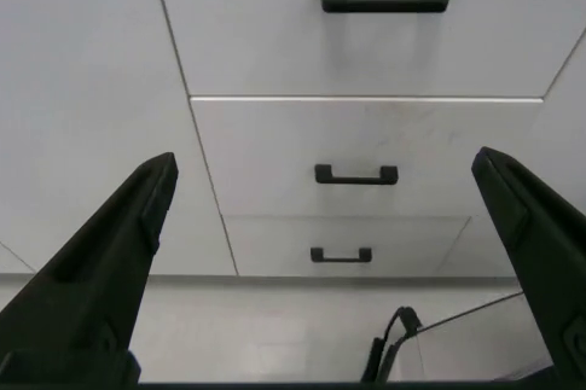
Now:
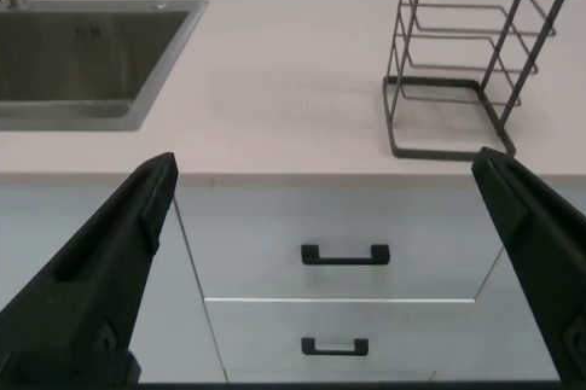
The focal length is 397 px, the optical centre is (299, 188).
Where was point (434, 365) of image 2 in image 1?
[470, 206]
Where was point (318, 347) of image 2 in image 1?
[335, 177]
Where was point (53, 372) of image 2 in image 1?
on the gripper
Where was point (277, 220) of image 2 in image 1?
out of view
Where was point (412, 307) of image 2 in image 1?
[458, 104]
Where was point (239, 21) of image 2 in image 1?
out of view
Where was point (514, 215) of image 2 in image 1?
on the gripper
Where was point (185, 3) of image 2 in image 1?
out of view
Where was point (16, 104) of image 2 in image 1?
out of view
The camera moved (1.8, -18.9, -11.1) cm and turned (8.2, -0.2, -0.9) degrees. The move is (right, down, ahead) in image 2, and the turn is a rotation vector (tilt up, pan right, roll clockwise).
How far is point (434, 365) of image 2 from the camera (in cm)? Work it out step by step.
In image 1: (470, 206)
Lens distortion: small
Corrected for the turn = (470, 206) rotated by (-8.2, 0.2, 0.9) degrees = (474, 267)
Shift in y = 267 − 365 = -98 px
Pixels from centre = 267 − 188 = 79 px
Depth = (focal length × move down − pixels from centre × move ahead) ÷ shift = (397 × (-18.9) − 79 × (-11.1)) ÷ (-98) = (-7503.3 − (-876.9)) ÷ (-98) = -6626.4 ÷ (-98) = 67.6 cm
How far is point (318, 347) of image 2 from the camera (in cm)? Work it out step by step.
In image 1: (335, 177)
Lens distortion: small
Corrected for the turn = (335, 177) rotated by (-8.2, 0.2, 0.9) degrees = (336, 235)
Shift in y = 235 − 347 = -112 px
Pixels from centre = 235 − 188 = 47 px
Depth = (focal length × move down − pixels from centre × move ahead) ÷ shift = (397 × (-18.9) − 47 × (-11.1)) ÷ (-112) = (-7503.3 − (-521.7)) ÷ (-112) = -6981.6 ÷ (-112) = 62.3 cm
